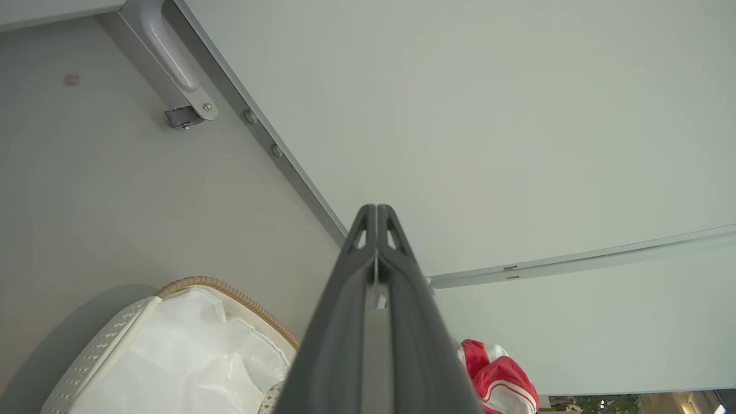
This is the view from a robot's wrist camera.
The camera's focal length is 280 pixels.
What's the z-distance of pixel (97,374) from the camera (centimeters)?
25.9 cm
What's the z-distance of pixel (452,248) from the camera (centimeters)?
79.8 cm
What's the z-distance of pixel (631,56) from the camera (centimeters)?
43.8 cm
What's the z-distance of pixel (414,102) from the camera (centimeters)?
56.5 cm
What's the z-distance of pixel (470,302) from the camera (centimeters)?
93.2 cm
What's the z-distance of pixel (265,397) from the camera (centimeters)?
45.7 cm
